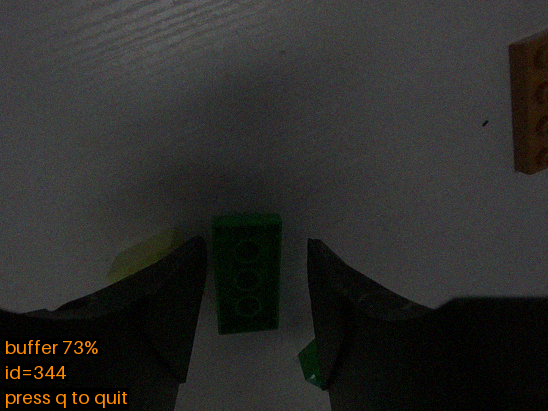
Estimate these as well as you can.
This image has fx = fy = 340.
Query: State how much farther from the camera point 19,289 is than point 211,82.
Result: 2.4 centimeters
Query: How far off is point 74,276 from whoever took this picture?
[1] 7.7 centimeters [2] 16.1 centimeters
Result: 2
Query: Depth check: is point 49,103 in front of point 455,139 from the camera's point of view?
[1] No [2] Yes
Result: 2
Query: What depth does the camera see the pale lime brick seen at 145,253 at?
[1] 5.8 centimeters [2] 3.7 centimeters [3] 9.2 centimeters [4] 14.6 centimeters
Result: 4
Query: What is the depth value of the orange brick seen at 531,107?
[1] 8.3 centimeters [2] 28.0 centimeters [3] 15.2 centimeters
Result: 3
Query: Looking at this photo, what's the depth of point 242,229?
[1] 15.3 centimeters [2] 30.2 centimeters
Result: 1
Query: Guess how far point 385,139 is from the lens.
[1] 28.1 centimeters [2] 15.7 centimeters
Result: 2
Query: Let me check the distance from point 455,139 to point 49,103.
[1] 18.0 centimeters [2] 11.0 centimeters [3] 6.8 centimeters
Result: 1
